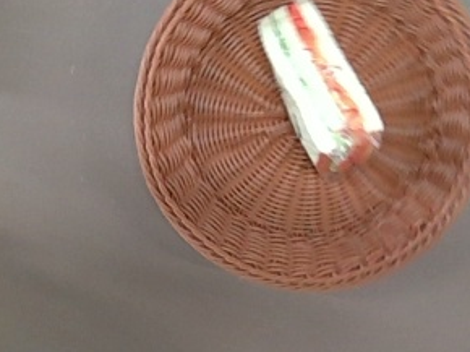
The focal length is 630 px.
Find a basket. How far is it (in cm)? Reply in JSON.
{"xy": [219, 200], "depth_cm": 57.8}
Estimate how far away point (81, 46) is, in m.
0.564
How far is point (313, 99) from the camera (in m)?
0.466
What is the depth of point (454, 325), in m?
0.615
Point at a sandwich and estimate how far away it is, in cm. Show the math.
Pixel: (318, 81)
Endpoints: (284, 101), (349, 64)
Size in pixels = sqrt((349 - 284)**2 + (101 - 64)**2) = 75 px
Real size ~ 5.6 cm
Distance = focal length * real size / size in pixels = 630 * 5.6 / 75 = 47.0 cm
